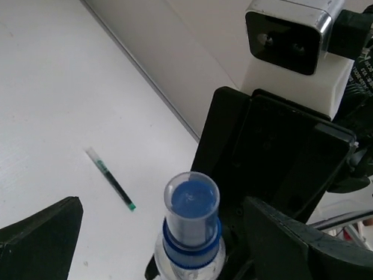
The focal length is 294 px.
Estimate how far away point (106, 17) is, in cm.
81.0
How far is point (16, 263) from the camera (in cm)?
8.8
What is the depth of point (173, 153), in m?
0.716
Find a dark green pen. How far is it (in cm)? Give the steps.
Position in the image: (111, 180)
Endpoints: (87, 148), (134, 209)
Span in pixels = √((134 − 87)² + (209 − 148)²) = 77 px
Real span ≈ 14.3 cm
Distance from the camera = focal length × real span ÷ span in pixels = 294 × 14.3 ÷ 77 = 54.6 cm
